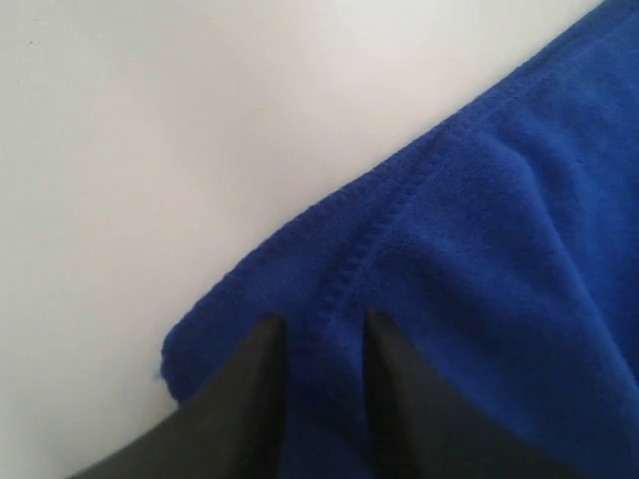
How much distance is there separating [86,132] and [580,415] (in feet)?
0.54

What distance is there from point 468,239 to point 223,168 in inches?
3.15

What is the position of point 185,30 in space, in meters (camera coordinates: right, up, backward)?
(-0.046, 0.065, -0.172)

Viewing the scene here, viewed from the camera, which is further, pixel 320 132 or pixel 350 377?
pixel 320 132

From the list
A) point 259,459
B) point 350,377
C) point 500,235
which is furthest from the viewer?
point 500,235

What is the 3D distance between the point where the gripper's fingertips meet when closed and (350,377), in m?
0.01

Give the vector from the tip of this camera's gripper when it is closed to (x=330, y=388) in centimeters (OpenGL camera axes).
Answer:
(0.2, -1.3, -0.9)

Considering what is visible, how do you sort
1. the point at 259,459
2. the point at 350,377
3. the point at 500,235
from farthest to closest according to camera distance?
the point at 500,235
the point at 350,377
the point at 259,459

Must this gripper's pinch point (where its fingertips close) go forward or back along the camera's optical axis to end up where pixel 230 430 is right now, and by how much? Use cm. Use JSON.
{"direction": "back", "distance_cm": 3.9}

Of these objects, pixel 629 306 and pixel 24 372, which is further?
pixel 629 306

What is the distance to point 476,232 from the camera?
6.00 inches

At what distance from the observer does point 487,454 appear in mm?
64

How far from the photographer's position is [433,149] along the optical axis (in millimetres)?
162

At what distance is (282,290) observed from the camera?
0.451 feet

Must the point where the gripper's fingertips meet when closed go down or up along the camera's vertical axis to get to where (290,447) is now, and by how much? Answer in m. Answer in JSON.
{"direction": "down", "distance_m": 0.027}

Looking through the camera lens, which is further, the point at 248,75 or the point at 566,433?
the point at 248,75

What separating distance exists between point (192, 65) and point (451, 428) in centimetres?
14.1

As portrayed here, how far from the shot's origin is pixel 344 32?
0.595 ft

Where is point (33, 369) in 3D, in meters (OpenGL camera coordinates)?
(-0.076, -0.041, -0.132)

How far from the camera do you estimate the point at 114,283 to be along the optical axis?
0.14 m

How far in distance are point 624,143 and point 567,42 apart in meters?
0.04

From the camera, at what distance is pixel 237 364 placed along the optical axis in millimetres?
94

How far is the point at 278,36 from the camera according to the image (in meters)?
0.18

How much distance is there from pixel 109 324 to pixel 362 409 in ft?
0.24

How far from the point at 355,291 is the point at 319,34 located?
0.10 m

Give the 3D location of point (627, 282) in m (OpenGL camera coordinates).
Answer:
(0.100, -0.021, -0.160)

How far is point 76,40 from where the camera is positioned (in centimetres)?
16.3
